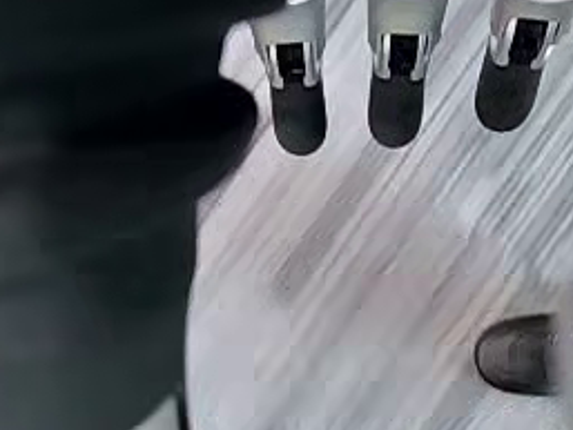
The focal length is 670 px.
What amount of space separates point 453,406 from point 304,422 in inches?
5.22

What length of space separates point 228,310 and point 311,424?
0.127 meters

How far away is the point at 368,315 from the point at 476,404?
115mm

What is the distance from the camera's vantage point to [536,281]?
0.544 metres

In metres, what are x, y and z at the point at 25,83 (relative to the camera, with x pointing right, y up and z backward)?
(-0.019, 0.010, -0.051)

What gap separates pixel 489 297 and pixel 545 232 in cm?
7.1

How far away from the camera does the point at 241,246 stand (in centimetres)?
64.3

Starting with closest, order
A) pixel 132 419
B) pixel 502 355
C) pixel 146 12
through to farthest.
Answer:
pixel 146 12 < pixel 132 419 < pixel 502 355

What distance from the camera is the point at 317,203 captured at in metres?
0.620

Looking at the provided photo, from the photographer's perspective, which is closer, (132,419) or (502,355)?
(132,419)

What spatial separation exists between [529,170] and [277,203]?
22.9 centimetres

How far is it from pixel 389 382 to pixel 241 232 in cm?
19.3

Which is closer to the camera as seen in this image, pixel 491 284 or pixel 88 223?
pixel 88 223

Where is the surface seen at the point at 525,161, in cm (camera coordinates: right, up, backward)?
(20.4, 4.5, -56.0)

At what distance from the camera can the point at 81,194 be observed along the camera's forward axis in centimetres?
5.5

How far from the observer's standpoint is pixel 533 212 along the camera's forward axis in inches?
21.71

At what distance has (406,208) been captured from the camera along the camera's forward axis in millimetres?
591

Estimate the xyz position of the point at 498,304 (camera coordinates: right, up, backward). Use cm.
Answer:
(17.7, -7.5, -55.3)

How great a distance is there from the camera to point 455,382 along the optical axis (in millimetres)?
557

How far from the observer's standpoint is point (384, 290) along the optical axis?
588mm

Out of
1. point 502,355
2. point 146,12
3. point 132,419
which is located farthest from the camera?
point 502,355

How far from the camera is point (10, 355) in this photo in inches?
2.39

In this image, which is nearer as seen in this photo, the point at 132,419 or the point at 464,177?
the point at 132,419
